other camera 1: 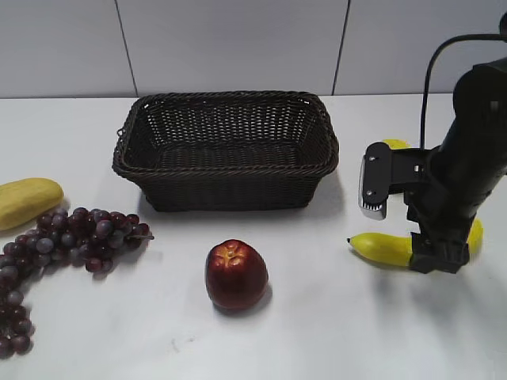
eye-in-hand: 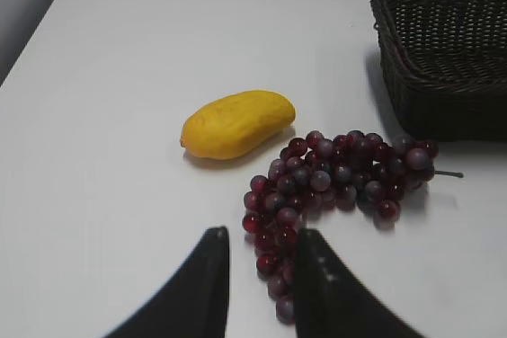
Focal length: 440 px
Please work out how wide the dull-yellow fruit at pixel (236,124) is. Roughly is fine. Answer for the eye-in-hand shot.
Approximately 0.06 meters.
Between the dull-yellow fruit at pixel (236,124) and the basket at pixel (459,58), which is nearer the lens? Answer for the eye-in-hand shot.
Pretty sure it's the dull-yellow fruit.
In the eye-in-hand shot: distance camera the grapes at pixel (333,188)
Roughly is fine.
The depth is 0.40 meters.
